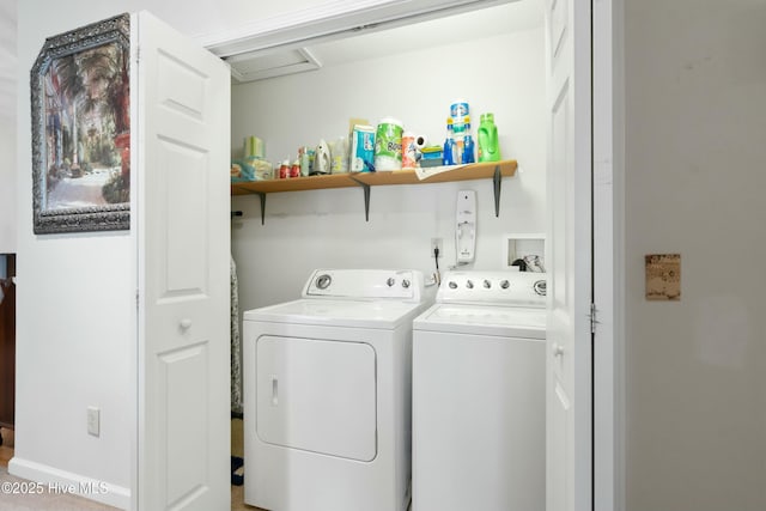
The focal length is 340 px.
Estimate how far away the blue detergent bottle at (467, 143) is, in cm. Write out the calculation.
Edges: (467, 116), (468, 164)
Physical size: about 26.4 cm
Apparent size = sqrt((468 - 467)^2 + (164 - 116)^2) = 48 px
Distance = focal length * physical size / apparent size = 340 * 26.4 / 48 = 187.0 cm
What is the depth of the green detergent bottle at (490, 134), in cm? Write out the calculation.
Edges: (486, 113), (489, 162)
Physical size: about 26.7 cm
Apparent size = sqrt((489 - 486)^2 + (162 - 113)^2) = 49 px
Distance = focal length * physical size / apparent size = 340 * 26.7 / 49 = 185.3 cm
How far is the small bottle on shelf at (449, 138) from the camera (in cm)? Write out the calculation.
Edges: (449, 116), (449, 165)
Physical size: about 27.2 cm
Apparent size = 165 - 116 = 49 px
Distance = focal length * physical size / apparent size = 340 * 27.2 / 49 = 188.7 cm
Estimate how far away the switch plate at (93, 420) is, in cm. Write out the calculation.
Edges: (93, 407), (93, 436)
Physical size: about 14.2 cm
Apparent size = 436 - 407 = 29 px
Distance = focal length * physical size / apparent size = 340 * 14.2 / 29 = 166.5 cm
